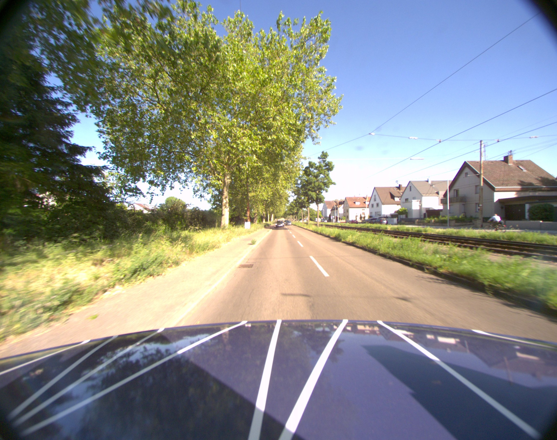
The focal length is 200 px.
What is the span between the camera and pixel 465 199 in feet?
105

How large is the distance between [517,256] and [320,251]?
342 inches

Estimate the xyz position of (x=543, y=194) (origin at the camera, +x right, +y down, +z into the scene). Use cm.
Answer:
(3775, -402, 2800)

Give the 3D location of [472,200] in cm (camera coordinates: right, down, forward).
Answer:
(3076, -345, 3115)

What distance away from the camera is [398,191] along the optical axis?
62.2m

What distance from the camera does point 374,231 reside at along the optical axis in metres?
27.4

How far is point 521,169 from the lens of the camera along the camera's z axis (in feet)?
101

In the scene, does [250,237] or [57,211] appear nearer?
[57,211]

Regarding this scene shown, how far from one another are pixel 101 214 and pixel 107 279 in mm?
9844

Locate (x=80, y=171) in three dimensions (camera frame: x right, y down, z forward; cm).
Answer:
(-899, -227, 884)

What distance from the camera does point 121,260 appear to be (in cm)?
657

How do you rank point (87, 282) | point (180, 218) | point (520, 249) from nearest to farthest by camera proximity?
point (87, 282)
point (520, 249)
point (180, 218)

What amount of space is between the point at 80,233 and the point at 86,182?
263 centimetres

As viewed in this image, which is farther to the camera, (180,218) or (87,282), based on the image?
(180,218)

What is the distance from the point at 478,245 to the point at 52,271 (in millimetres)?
19114

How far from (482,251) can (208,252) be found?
14063 mm

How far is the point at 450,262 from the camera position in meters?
6.17

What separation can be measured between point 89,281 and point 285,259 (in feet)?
21.5

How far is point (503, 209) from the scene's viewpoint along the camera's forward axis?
2801 cm

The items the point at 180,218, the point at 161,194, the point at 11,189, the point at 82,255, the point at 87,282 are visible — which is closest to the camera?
the point at 87,282

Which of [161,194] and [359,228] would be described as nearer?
[161,194]

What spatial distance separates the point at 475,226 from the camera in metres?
24.7

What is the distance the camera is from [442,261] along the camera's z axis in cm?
630
